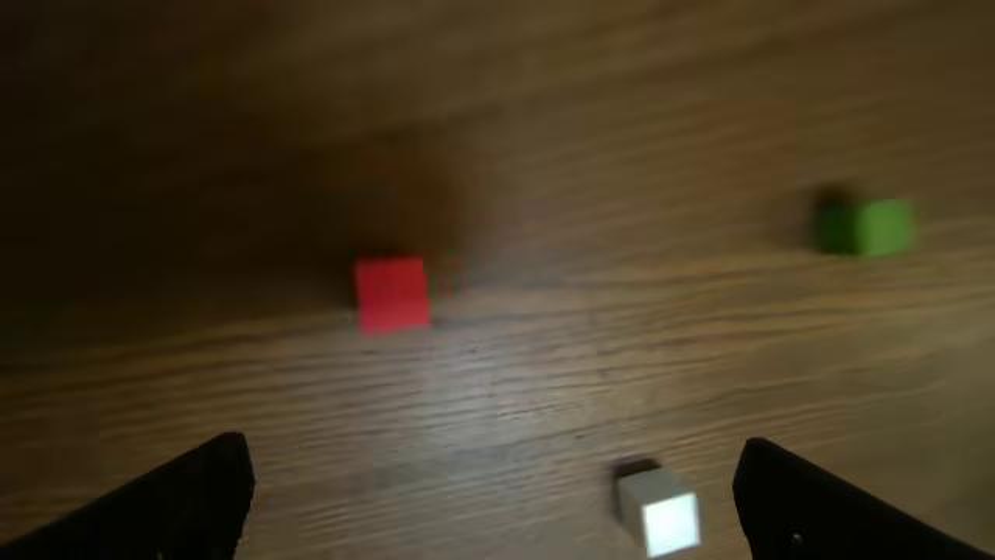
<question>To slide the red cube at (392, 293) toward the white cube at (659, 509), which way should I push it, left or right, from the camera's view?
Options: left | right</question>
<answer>right</answer>
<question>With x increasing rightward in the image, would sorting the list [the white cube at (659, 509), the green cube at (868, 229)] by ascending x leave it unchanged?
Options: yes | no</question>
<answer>yes</answer>
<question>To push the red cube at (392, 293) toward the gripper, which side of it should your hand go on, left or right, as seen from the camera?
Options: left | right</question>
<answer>left</answer>
